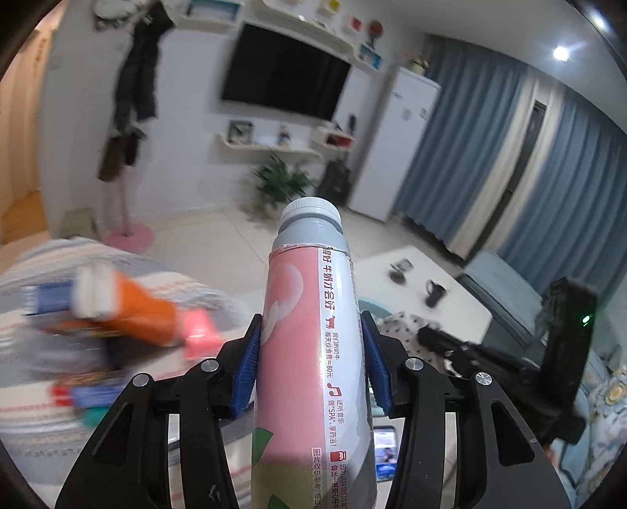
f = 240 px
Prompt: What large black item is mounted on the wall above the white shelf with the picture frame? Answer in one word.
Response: Television

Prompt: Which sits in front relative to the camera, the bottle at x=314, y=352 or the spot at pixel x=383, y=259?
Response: The bottle at x=314, y=352

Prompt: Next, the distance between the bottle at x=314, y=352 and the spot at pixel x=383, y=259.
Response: Approx. 118.5cm

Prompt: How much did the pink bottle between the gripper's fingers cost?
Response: I can't tell its price from the photo.

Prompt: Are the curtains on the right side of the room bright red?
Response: No, the curtains are mostly blue.

